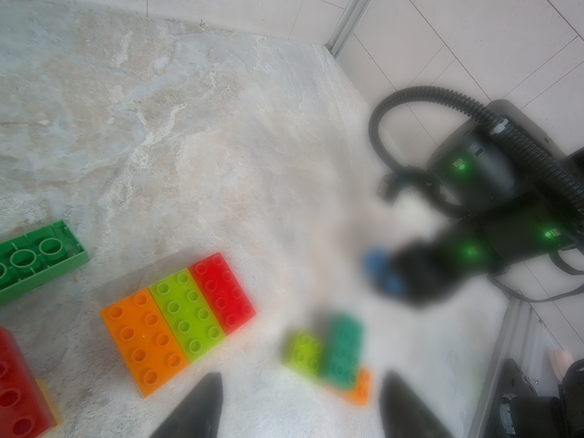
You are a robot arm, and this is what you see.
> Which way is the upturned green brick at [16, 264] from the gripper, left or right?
left
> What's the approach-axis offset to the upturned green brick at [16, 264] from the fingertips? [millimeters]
91
